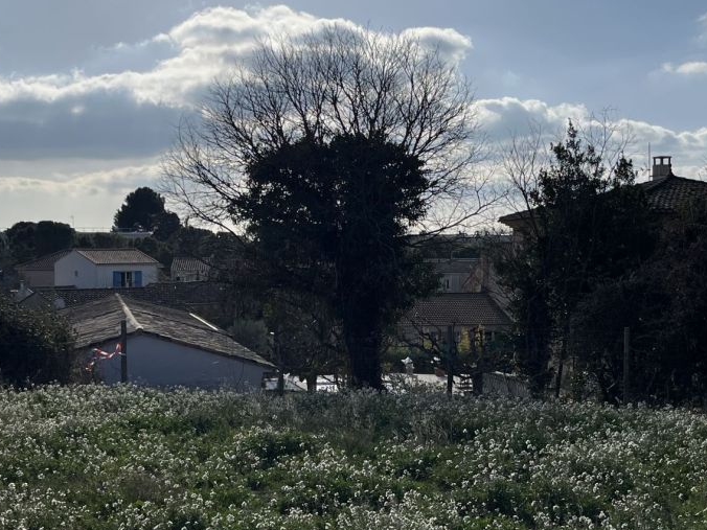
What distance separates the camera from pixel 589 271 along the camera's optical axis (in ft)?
68.9

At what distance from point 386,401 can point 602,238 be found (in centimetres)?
860

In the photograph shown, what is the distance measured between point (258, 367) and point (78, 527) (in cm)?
2289

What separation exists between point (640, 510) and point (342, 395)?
7.96 metres

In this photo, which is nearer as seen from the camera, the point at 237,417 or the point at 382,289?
the point at 237,417

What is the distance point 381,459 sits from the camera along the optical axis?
439 inches

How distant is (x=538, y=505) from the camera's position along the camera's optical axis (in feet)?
30.2

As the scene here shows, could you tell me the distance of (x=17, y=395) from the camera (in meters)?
16.5

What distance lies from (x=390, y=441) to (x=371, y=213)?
9946 mm

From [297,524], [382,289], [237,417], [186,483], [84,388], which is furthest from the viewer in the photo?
[382,289]

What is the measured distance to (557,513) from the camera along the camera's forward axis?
9.00m

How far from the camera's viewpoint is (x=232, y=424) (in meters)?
13.6

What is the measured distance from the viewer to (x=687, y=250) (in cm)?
1716

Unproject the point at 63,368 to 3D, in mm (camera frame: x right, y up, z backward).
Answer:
(-6363, -2269, -22545)

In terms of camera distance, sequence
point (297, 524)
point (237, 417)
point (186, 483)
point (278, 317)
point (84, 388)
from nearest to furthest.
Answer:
1. point (297, 524)
2. point (186, 483)
3. point (237, 417)
4. point (84, 388)
5. point (278, 317)

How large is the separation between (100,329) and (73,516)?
23.0 meters

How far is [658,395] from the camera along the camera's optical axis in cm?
1713

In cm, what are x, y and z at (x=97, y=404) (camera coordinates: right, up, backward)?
(-385, -209, -1549)

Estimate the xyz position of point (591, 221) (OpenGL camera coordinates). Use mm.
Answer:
(5085, 939, -21689)

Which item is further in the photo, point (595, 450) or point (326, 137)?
point (326, 137)

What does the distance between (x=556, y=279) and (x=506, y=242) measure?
416 centimetres

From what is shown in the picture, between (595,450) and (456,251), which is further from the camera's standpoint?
(456,251)

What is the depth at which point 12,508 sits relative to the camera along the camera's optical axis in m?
9.45
